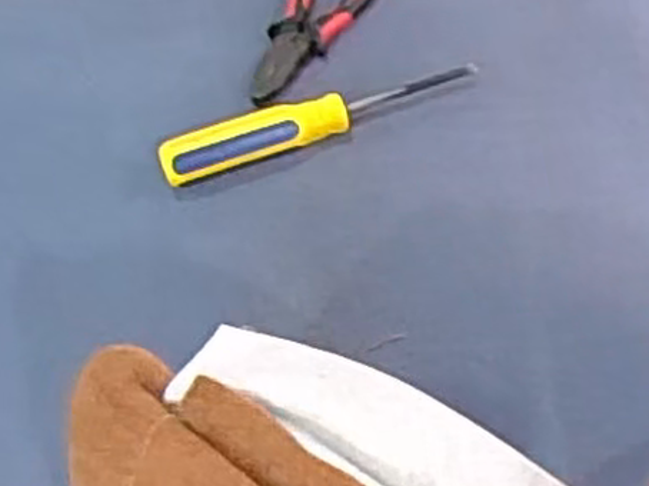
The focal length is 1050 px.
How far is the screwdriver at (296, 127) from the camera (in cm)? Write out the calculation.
Edges: (159, 167), (473, 69)
Physical size parallel to the image plane ≈ 20.3 cm
Apparent size = sqrt((473 - 159)^2 + (167 - 69)^2) = 329 px
Distance = focal length * physical size / apparent size = 1050 * 20.3 / 329 = 64.8 cm
